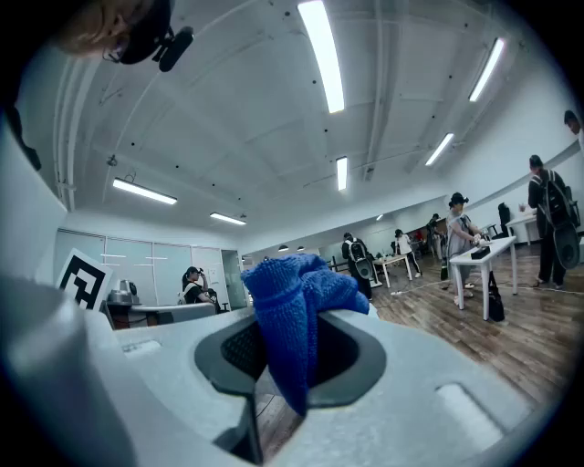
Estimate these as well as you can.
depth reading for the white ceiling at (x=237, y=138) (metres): 2.2
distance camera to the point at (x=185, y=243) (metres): 3.1
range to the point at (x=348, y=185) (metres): 4.3
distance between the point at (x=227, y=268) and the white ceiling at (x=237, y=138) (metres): 4.3
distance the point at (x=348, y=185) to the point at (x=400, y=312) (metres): 3.9
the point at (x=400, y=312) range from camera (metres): 1.8
